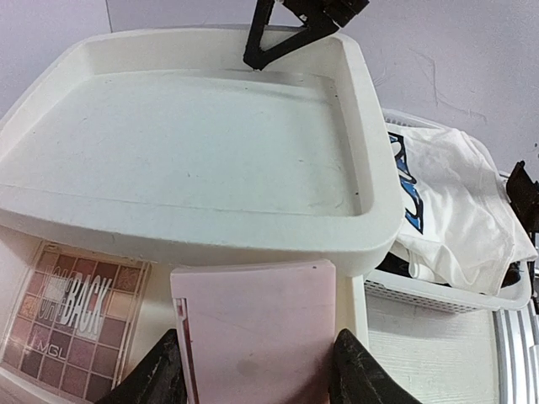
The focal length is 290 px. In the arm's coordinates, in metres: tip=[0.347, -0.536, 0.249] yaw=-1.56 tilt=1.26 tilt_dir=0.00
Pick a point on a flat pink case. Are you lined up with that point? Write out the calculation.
Flat pink case: at (253, 316)
Where the gripper would land if it went straight down: (259, 345)
Gap right in the picture ≈ -0.002 m
Gap up in the picture ≈ 0.001 m
Picture right, in the arm's axes = (cos(yaw), sin(yaw)) = (cos(-1.56), sin(-1.56)) = (0.011, -1.000)
Picture up, in the arm's axes = (-sin(yaw), cos(yaw)) = (1.000, 0.011)
Move = gap right × picture right + gap up × picture up = -0.002 × (0.011, -1.000) + 0.001 × (1.000, 0.011) = (0.001, 0.002) m
Goal = tip + move = (0.347, -0.536) + (0.001, 0.002) = (0.348, -0.534) m
Length of the move = √(0.001² + 0.002²) = 0.002 m
Lined up (within 0.02 m)? 0.002 < 0.02, so yes
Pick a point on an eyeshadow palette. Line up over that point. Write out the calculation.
Eyeshadow palette: at (76, 324)
Where the gripper would land if it went straight down: (259, 345)
Gap right in the picture ≈ -0.117 m
Gap up in the picture ≈ 0.018 m
Picture right, in the arm's axes = (cos(yaw), sin(yaw)) = (cos(-1.56), sin(-1.56)) = (0.011, -1.000)
Picture up, in the arm's axes = (-sin(yaw), cos(yaw)) = (1.000, 0.011)
Move = gap right × picture right + gap up × picture up = -0.117 × (0.011, -1.000) + 0.018 × (1.000, 0.011) = (0.017, 0.117) m
Goal = tip + move = (0.347, -0.536) + (0.017, 0.117) = (0.364, -0.419) m
Length of the move = √(0.017² + 0.117²) = 0.118 m
Lined up before moving (within 0.02 m)? 0.118 ≥ 0.02, so no
